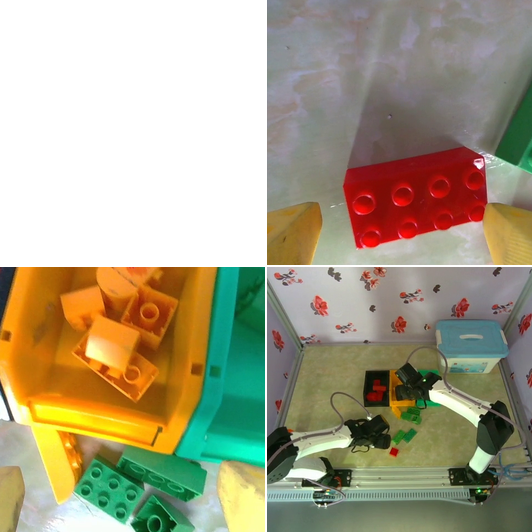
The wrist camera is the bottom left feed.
Moving straight along its axis, the tool tip reaches the level of the yellow-orange bin at (51, 311) after 13.6 cm.
To center on the yellow-orange bin at (51, 311), the arm must translate left.
As shown by the wrist cam, the gripper reaches the yellow-orange bin at (51, 311) in aim by moving up.
